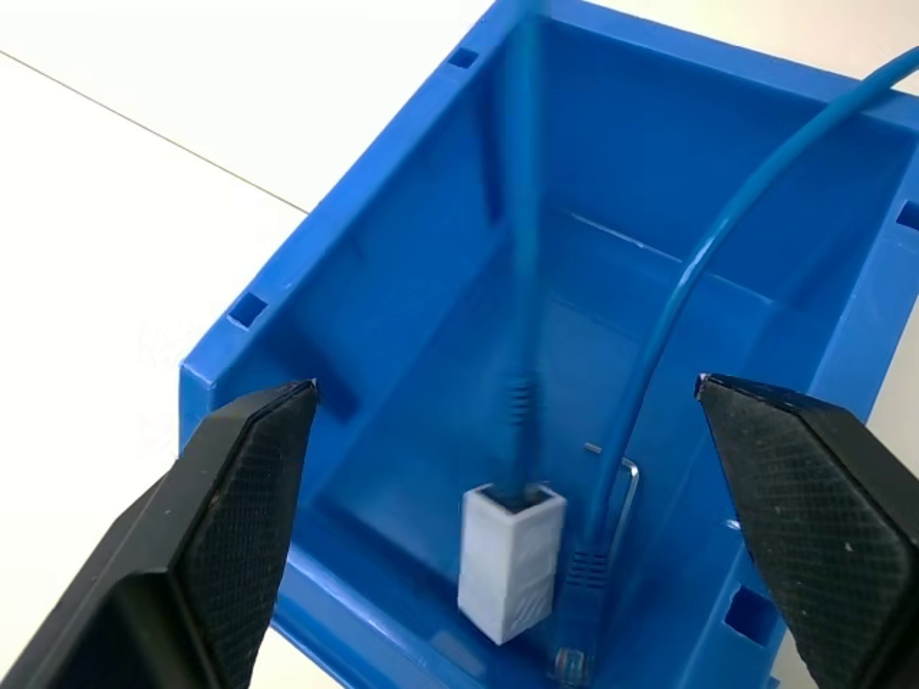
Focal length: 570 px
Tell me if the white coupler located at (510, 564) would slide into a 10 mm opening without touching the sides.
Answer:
Nope.
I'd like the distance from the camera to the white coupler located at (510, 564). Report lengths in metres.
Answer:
0.147 m.
